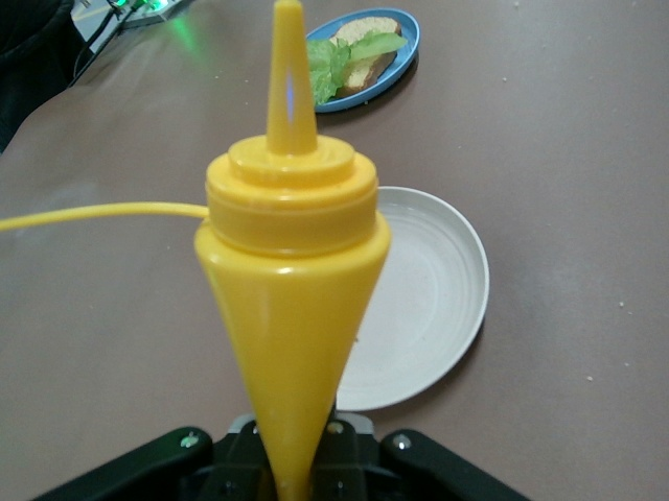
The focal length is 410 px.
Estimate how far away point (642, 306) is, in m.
0.268
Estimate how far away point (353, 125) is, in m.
0.476
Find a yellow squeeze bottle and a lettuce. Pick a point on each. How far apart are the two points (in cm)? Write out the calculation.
Yellow squeeze bottle: at (294, 237), depth ≈ 7.2 cm
Lettuce: at (330, 57), depth ≈ 50.1 cm
Offset in the image plane ≈ 24.0 cm
Depth offset = 50.1 - 7.2 = 42.9 cm
Total distance = √(offset in the image plane² + depth offset²) = √(24.0² + 42.9²) = 49.2 cm
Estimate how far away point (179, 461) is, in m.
0.101
